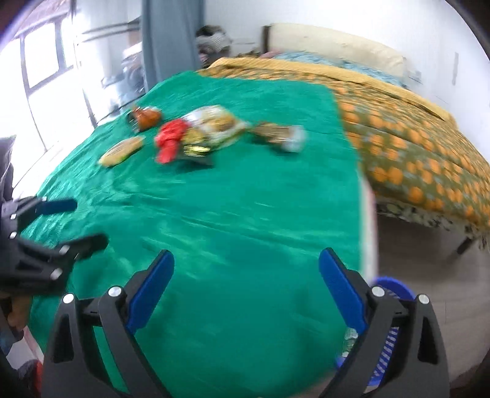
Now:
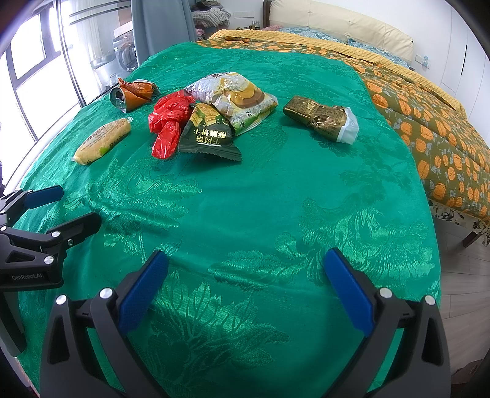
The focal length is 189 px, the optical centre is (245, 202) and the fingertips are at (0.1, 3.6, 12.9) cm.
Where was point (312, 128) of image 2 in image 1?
[271, 144]
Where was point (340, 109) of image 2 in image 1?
[289, 128]
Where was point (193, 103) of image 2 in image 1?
[187, 128]
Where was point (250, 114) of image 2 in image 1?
[225, 135]
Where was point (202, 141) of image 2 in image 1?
[191, 153]
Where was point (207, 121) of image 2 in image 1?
[195, 140]
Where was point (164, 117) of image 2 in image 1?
[166, 137]
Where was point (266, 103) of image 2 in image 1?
[239, 127]
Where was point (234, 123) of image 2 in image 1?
[213, 142]
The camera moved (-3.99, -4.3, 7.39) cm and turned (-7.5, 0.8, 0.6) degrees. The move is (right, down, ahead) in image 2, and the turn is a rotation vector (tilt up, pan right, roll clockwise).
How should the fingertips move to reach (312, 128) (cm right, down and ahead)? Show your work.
Match in image 1: (271, 144)
Lens distortion: too large to triangulate
Depth by eye ~ 19.0 cm
Right of the camera ~ 7.5 cm
Down from the camera ~ -8.2 cm
From the fingertips = (right, down, depth) - fingertips = (7.5, -8.2, 19.0) - (0.1, 3.6, 12.9) = (7.4, -11.8, 6.1) cm
If I closed now, would that point be between the fingertips? no
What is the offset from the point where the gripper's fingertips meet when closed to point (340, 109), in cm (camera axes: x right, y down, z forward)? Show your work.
Match in image 1: (289, 128)
Lens distortion: too large to triangulate
Depth by eye ~ 16.4 cm
Right of the camera ~ 10.1 cm
Down from the camera ~ -9.9 cm
From the fingertips = (right, down, depth) - fingertips = (10.1, -9.9, 16.4) - (0.1, 3.6, 12.9) = (10.0, -13.5, 3.5) cm
If I closed now, would that point be between the fingertips? no
